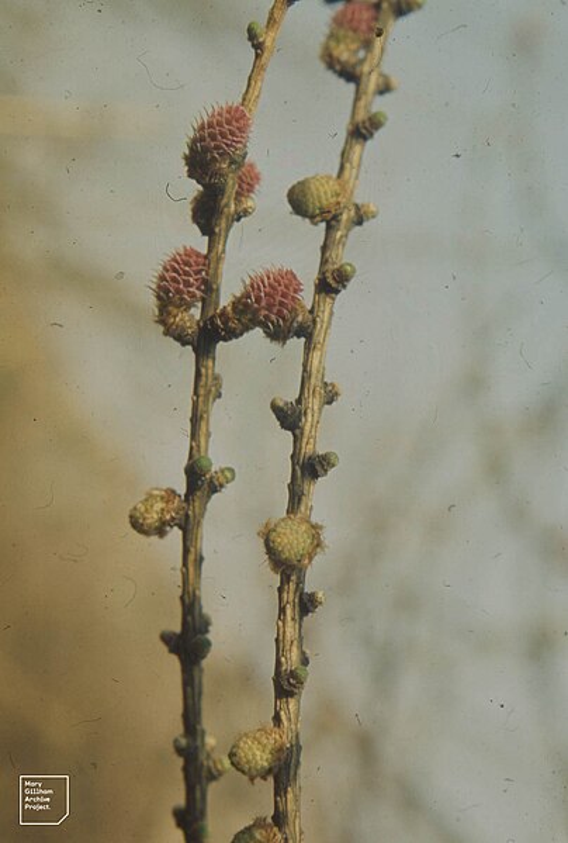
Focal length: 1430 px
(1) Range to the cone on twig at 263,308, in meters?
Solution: 0.275 m
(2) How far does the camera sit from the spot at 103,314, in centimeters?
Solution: 31.3 cm
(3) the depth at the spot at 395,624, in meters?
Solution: 0.310 m
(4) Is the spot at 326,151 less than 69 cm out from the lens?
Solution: yep
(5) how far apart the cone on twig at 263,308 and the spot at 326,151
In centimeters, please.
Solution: 5.5 cm
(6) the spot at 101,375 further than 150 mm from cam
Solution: yep
